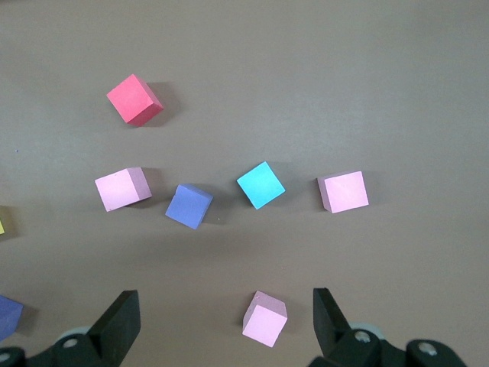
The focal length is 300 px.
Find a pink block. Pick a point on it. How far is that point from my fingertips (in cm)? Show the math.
Where the fingertips would meet: at (226, 292), depth: about 16.4 cm
Pink block: at (265, 320), depth: about 51.2 cm
Ahead = object depth - fingertip depth = 51.2 - 16.4 = 34.8 cm
Right of the fingertips: about 4.4 cm
Down from the fingertips: about 17.7 cm
Straight-line distance = sqrt(ahead^2 + right^2 + down^2) = sqrt(34.8^2 + 4.4^2 + 17.7^2) = 39.3 cm
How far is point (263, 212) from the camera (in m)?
0.559
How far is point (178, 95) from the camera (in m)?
0.549
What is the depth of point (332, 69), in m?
0.534
